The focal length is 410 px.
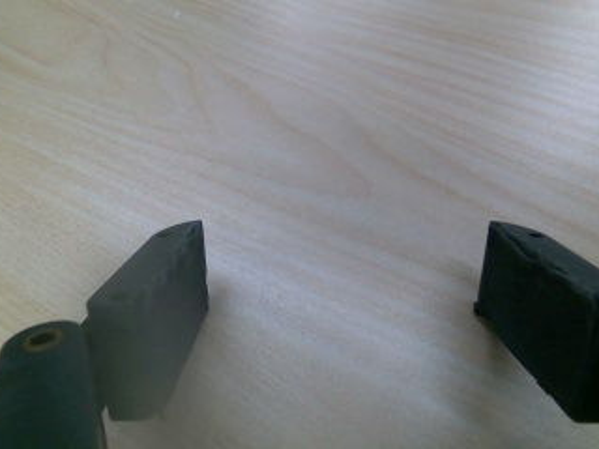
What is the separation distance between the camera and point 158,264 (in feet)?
0.239

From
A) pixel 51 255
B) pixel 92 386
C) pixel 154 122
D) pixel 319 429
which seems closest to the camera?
pixel 92 386

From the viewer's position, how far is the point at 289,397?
9.6 cm

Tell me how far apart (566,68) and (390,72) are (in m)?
0.066

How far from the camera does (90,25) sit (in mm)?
166

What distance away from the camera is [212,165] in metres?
0.130

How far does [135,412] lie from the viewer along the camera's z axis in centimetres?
6.5

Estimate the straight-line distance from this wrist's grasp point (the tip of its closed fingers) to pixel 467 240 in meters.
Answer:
0.037

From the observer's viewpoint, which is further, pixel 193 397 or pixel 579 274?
pixel 193 397

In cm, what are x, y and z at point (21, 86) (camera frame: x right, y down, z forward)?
(-10.1, -5.0, 15.0)

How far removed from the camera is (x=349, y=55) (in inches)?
6.05

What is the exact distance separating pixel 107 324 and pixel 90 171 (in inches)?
3.32

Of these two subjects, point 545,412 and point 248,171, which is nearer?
point 545,412

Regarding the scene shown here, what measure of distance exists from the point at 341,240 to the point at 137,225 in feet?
0.195

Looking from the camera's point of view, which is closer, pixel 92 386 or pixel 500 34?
pixel 92 386

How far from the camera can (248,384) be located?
0.321 ft

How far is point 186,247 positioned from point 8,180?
87mm

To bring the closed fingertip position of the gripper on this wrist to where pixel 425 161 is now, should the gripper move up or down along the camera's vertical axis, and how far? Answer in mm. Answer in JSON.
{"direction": "up", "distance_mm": 26}

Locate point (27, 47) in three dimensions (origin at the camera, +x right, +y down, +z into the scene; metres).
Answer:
(-0.106, -0.069, 0.160)

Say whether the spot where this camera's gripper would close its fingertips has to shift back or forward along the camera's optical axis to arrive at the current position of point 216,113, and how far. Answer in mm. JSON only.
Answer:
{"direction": "forward", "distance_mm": 28}

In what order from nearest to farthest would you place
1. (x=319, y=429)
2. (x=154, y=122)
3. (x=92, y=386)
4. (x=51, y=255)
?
(x=92, y=386) → (x=319, y=429) → (x=51, y=255) → (x=154, y=122)

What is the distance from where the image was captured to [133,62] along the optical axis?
6.07 inches

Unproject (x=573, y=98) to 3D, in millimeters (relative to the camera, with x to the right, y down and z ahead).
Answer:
(97, -45, 141)

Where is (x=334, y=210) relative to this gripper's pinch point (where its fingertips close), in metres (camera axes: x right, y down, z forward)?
(-0.001, -0.011, 0.008)

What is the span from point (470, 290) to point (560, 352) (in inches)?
1.60

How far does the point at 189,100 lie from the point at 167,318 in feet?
0.313

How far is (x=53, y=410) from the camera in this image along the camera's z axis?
0.156ft
